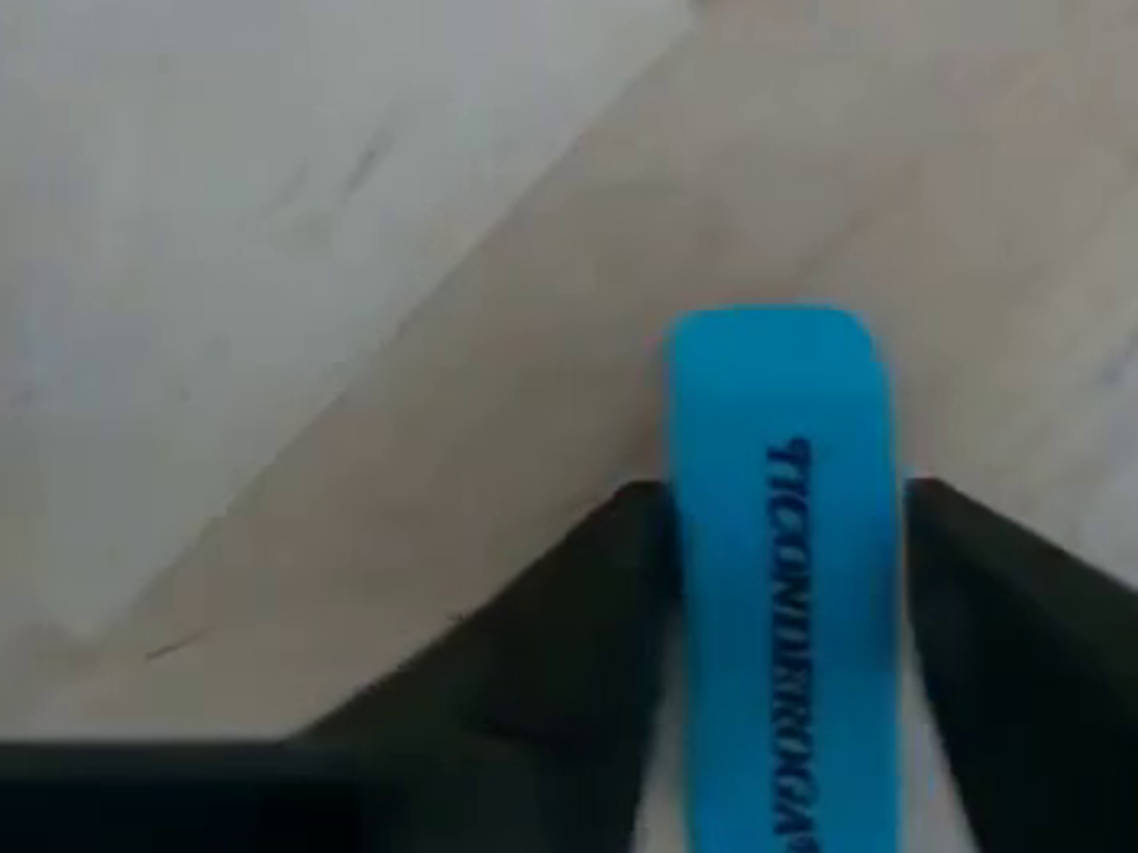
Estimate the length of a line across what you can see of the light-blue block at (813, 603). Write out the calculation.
True span ~ 1.8 cm
Endpoints: (686, 610), (899, 600)
Span in the image = sqrt((899 - 686)**2 + (610 - 600)**2) = 213 px
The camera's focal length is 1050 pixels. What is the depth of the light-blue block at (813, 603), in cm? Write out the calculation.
Distance from the camera = focal length * true span / span in the image = 1050 * 1.8 / 213 = 8.9 cm
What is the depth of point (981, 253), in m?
0.09
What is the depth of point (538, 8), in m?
0.09
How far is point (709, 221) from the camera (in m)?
0.09
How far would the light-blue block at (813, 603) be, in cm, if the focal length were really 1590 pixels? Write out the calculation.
Distance from the camera = focal length * true span / span in the image = 1590 * 1.8 / 213 = 13.4 cm
